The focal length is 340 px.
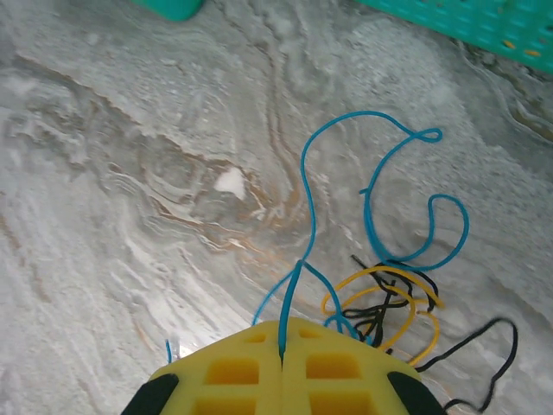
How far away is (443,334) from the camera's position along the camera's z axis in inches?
6.33

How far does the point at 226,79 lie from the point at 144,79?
68mm

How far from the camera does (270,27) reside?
216mm

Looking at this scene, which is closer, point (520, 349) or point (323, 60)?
point (520, 349)

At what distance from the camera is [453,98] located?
17.5 centimetres

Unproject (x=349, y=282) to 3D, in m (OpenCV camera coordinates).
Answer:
(0.038, 0.039, 0.178)

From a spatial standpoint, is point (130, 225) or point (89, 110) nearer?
point (130, 225)

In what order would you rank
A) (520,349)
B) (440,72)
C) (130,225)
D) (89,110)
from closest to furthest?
(520,349)
(440,72)
(130,225)
(89,110)

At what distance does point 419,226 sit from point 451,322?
4.8cm

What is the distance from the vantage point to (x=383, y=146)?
0.183 m

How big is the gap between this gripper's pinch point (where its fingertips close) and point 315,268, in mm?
94

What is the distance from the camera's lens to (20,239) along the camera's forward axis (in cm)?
25.9

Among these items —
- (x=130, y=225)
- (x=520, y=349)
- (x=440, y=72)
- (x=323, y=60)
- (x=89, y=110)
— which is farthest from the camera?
(x=89, y=110)

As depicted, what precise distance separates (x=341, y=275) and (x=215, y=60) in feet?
0.532

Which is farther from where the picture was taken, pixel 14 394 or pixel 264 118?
pixel 14 394

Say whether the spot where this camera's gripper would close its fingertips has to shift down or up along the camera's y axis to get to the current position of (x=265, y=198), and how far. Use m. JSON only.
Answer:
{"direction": "up", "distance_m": 0.041}

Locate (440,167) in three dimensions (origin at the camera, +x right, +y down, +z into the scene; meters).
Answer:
(0.083, -0.021, 0.172)

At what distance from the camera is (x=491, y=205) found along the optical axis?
162mm

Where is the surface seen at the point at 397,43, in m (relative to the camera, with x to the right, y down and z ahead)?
(0.068, -0.092, 0.189)

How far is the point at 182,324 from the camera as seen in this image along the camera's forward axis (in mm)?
205

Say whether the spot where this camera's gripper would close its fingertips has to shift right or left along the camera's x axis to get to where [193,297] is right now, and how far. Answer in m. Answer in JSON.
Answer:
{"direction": "left", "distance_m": 0.053}

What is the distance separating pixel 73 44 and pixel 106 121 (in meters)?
0.084

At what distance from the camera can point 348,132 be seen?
0.624 ft

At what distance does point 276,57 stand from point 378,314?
16.3 cm

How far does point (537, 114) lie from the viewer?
0.162m

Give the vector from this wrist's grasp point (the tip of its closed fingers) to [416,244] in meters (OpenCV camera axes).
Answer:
(0.070, -0.017, 0.077)

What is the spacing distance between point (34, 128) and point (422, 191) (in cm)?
29.6
